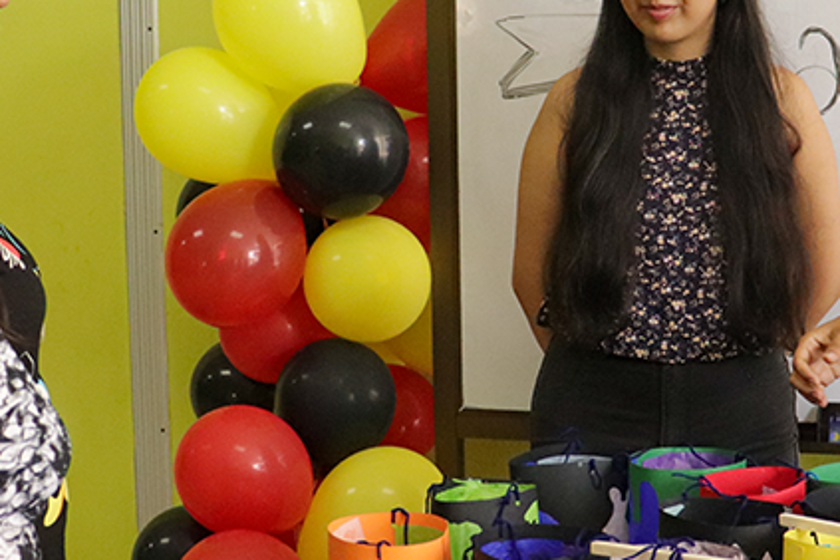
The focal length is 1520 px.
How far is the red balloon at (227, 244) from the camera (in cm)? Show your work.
Edges: (235, 181), (235, 325)
True size ≈ 23.6 cm
Size in the image = 325 − 181 = 144 px
Depth = focal length × true size ÷ size in the image = 1520 × 23.6 ÷ 144 = 249.1 cm
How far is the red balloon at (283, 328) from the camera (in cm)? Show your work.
Edges: (234, 365), (313, 315)
True size ≈ 16.4 cm
Size in the image = √((313 − 234)² + (365 − 315)²) = 93 px
Depth = focal length × true size ÷ size in the image = 1520 × 16.4 ÷ 93 = 268.0 cm
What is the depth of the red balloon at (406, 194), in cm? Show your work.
Edges: (421, 114), (423, 246)
True size ≈ 23.9 cm
Size in the image = √((423 − 421)² + (246 − 114)²) = 132 px
Depth = focal length × true size ÷ size in the image = 1520 × 23.9 ÷ 132 = 275.2 cm
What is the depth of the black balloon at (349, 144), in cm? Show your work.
Edges: (271, 148), (409, 148)
True size ≈ 22.0 cm
Size in the image = 409 − 271 = 138 px
Depth = focal length × true size ÷ size in the image = 1520 × 22.0 ÷ 138 = 242.3 cm
